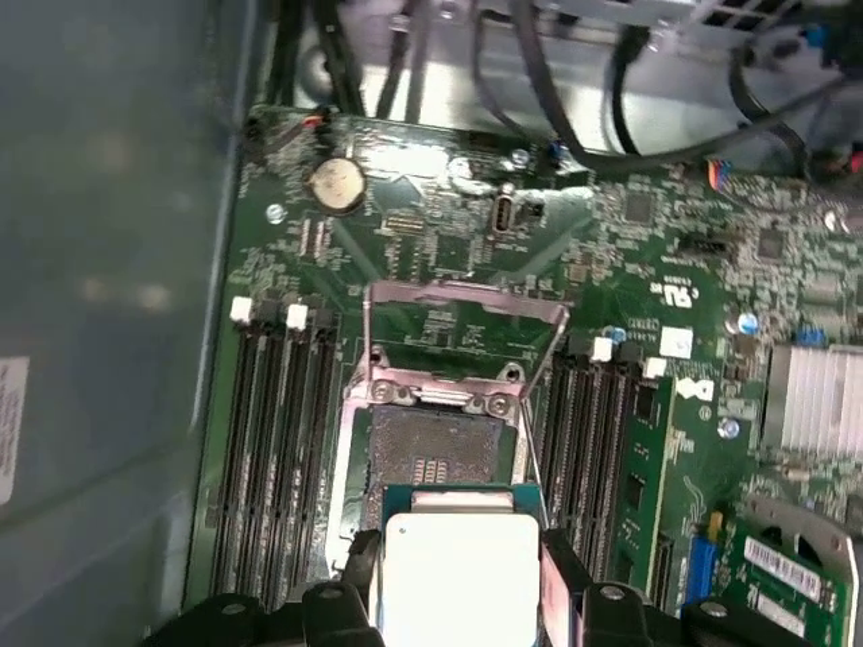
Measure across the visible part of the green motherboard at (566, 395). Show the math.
Physical size ~ 22.6 cm
Edges: (217, 354), (763, 418)
Size in pixels = sqrt((763 - 217)**2 + (418 - 354)**2) = 550 px
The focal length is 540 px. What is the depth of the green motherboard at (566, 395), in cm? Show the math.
Depth = focal length * physical size / size in pixels = 540 * 22.6 / 550 = 22.2 cm
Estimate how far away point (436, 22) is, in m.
0.23
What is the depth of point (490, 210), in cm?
21.8
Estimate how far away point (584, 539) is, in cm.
21.7
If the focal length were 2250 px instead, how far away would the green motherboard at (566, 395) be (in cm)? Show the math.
Depth = focal length * physical size / size in pixels = 2250 * 22.6 / 550 = 92.5 cm
